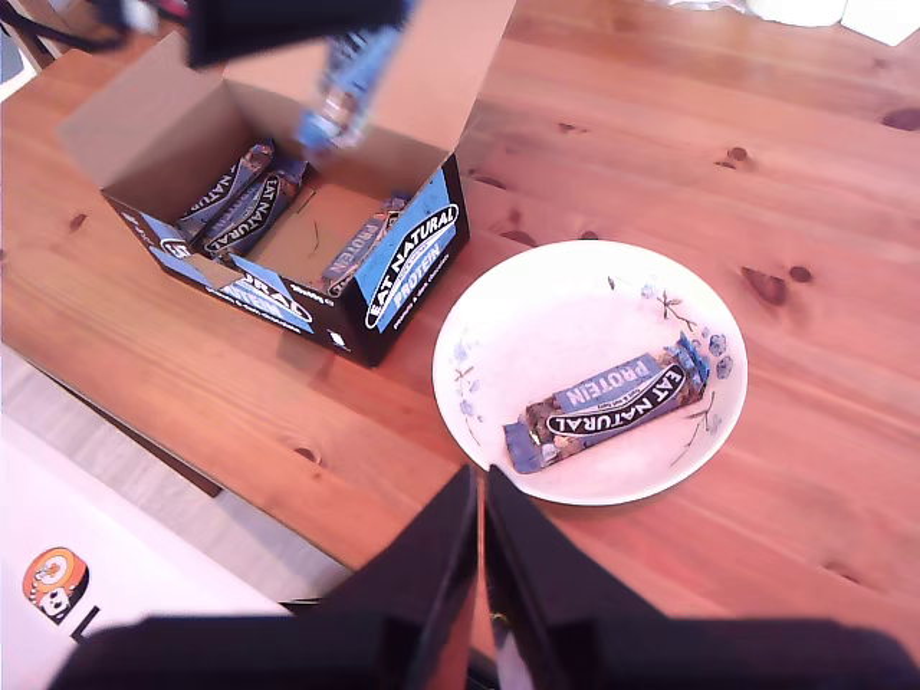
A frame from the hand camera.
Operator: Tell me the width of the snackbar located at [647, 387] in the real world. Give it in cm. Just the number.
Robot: 3.8
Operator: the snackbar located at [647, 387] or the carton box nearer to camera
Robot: snackbar
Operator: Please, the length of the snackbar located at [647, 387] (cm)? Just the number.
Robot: 13.4
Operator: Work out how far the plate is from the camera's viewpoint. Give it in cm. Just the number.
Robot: 46.2
